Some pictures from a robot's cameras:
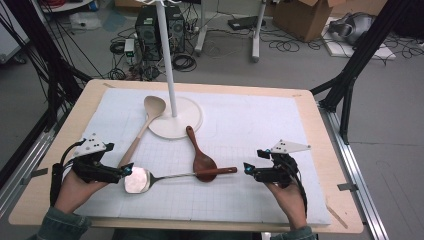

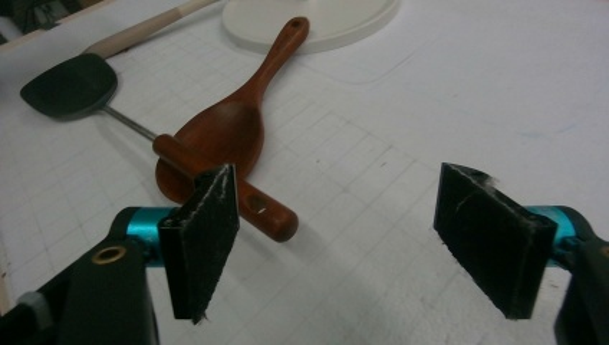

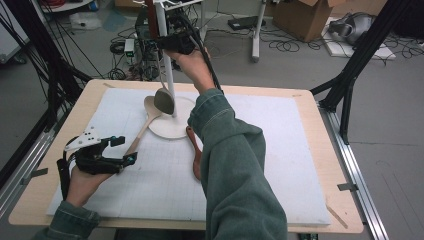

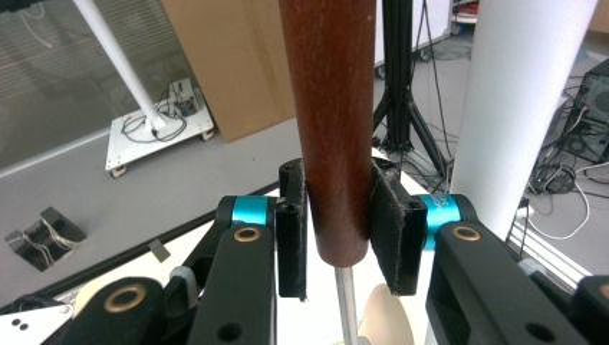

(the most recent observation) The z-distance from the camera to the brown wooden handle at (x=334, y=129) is three inches.
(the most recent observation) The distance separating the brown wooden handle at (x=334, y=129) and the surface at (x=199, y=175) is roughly sixty-eight inches.
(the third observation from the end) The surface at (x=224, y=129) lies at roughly nine inches from the camera.
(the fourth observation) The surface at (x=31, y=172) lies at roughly eighty-three inches from the camera.
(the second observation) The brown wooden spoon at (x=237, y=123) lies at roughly nine inches from the camera.
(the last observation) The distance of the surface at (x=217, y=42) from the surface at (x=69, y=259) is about forty-nine inches.
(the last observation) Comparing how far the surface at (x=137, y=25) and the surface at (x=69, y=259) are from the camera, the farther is the surface at (x=137, y=25).
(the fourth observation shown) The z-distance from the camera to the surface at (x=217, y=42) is sixty-one inches.
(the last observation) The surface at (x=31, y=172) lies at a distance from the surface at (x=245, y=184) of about sixty-five inches.
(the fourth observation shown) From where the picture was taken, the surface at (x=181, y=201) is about sixty-two inches away.
